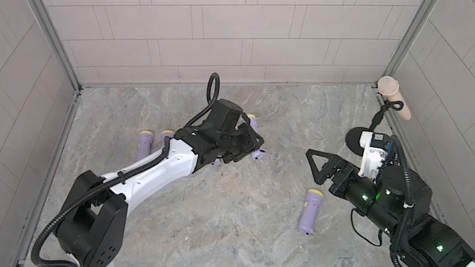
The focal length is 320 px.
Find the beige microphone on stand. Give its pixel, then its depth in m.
(388, 86), 0.823 m
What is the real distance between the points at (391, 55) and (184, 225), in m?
0.909
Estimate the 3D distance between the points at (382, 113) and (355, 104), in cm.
22.4
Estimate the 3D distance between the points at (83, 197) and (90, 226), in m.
0.051
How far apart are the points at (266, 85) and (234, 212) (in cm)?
51.5
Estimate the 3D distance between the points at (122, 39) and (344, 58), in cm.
78.3
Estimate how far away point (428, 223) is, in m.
0.512
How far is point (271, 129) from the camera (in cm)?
108.7
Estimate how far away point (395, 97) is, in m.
0.852
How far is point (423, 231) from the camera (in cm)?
52.1
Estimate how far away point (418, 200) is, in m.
0.476
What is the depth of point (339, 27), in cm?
107.0
